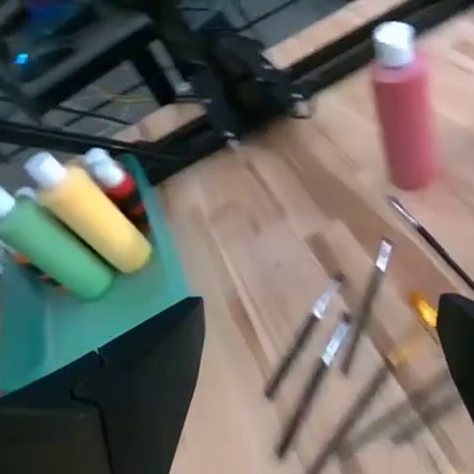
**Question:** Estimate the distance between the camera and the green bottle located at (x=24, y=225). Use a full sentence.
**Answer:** Seen from the camera, the green bottle located at (x=24, y=225) lies at a depth of 410 mm.

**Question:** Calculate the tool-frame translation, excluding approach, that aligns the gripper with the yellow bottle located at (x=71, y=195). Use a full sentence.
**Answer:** The sideways and vertical offset from the gripper's axis to the yellow bottle located at (x=71, y=195) is 223 mm left and 52 mm down.

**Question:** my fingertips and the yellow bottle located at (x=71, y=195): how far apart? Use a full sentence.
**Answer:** The Euclidean distance from the gripper fingertips to the yellow bottle located at (x=71, y=195) is 381 mm.

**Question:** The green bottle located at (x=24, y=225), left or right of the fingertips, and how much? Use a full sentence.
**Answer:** Measured left/right from the fingertips, the green bottle located at (x=24, y=225) sits 268 mm left.

